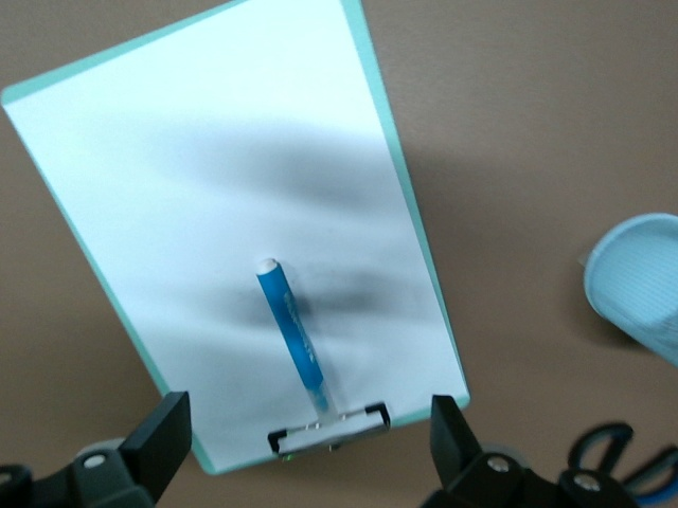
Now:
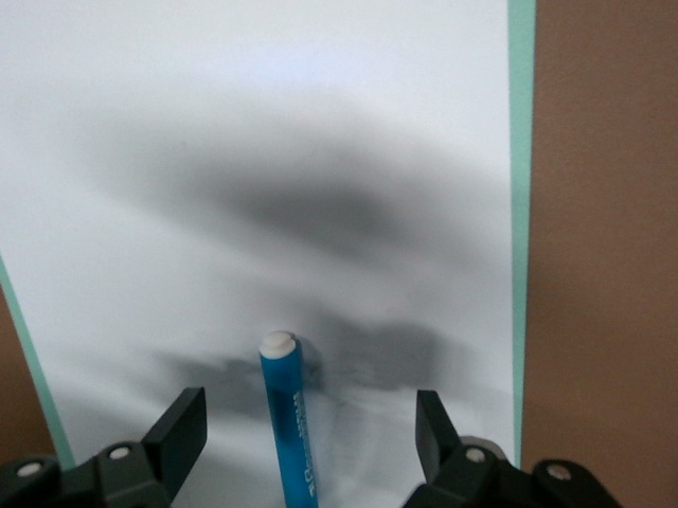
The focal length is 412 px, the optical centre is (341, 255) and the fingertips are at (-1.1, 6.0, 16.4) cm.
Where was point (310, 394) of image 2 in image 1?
[296, 296]
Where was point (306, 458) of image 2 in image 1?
[302, 337]
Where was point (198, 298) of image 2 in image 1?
[213, 247]
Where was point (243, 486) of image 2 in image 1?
[269, 368]
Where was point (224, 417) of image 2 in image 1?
[246, 323]
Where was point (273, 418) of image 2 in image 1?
[275, 314]
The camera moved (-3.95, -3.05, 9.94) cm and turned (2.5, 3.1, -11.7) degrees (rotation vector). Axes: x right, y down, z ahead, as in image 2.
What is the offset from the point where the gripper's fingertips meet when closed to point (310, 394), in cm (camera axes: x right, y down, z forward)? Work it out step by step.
Match in image 1: (296, 296)
Lens distortion: small
Corrected for the turn = (296, 296) rotated by (-2.5, -3.1, 11.7) degrees = (264, 302)
Disparity in y = 302 - 394 = -92 px
Pixels from centre = 302 - 255 = 47 px
Depth = (focal length * move down - pixels from centre * move ahead) / disparity = (412 * (-3.05) - 47 * 9.94) / (-92) = (-1256.6 - 467.18) / (-92) = -1723.78 / (-92) = 18.7 cm
Right of the camera = (x - centre x) * depth / focal length = (310 - 341) * 18.7 / 412 = -1.4 cm
Down from the camera = (y - centre y) * depth / focal length = (394 - 255) * 18.7 / 412 = 6.3 cm
From the fingertips = (right, down, depth) - fingertips = (-1.4, 6.3, 18.7) - (-1.1, 6.0, 16.4) = (-0.3, 0.3, 2.3) cm
Between the fingers? no
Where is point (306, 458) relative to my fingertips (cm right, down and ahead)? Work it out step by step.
Match in image 1: (302, 337)
Lens distortion: small
Corrected for the turn = (302, 337) rotated by (-2.5, -3.1, 11.7) degrees = (261, 344)
Disparity in y = 344 - 458 = -114 px
Pixels from centre = 344 - 255 = 89 px
Depth = (focal length * move down - pixels from centre * move ahead) / disparity = (412 * (-3.05) - 89 * 9.94) / (-114) = (-1256.6 - 884.66) / (-114) = -2141.26 / (-114) = 18.8 cm
Right of the camera = (x - centre x) * depth / focal length = (306 - 341) * 18.8 / 412 = -1.6 cm
Down from the camera = (y - centre y) * depth / focal length = (458 - 255) * 18.8 / 412 = 9.3 cm
From the fingertips = (right, down, depth) - fingertips = (-1.6, 9.3, 18.8) - (-1.1, 6.0, 16.4) = (-0.5, 3.3, 2.4) cm
Between the fingers? no
